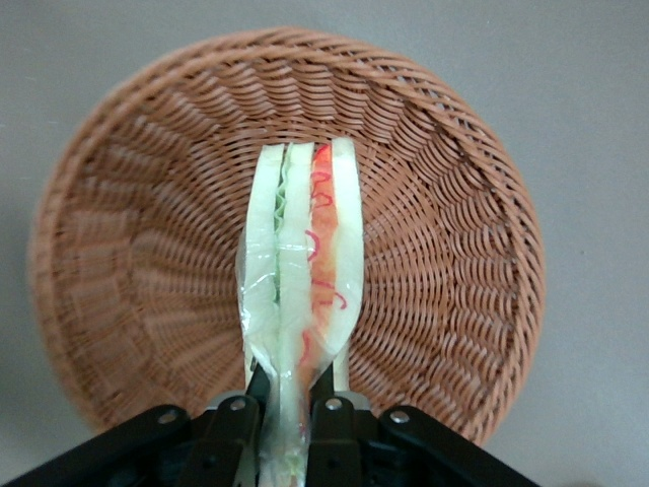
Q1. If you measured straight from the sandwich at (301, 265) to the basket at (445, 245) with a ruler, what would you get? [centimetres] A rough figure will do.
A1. 14cm

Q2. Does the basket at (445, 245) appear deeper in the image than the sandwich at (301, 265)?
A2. Yes

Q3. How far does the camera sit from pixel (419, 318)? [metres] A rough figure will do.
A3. 0.27m

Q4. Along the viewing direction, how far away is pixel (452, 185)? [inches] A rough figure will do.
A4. 9in

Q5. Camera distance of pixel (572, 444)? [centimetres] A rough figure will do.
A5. 30cm

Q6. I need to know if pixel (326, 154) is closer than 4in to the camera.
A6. No

